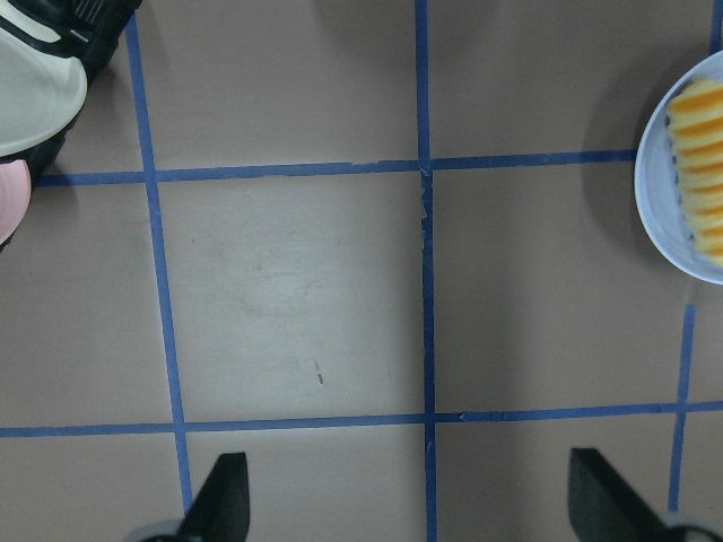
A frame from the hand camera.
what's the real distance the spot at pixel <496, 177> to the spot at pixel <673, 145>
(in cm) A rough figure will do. ~15 centimetres
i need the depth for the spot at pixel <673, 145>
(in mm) ~447 millimetres
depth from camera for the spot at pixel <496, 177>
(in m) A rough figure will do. ~0.46 metres
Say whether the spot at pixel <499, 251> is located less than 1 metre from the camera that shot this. Yes
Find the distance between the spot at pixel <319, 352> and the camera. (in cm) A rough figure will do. ~49 centimetres
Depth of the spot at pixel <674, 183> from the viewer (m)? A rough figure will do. ~0.46 metres
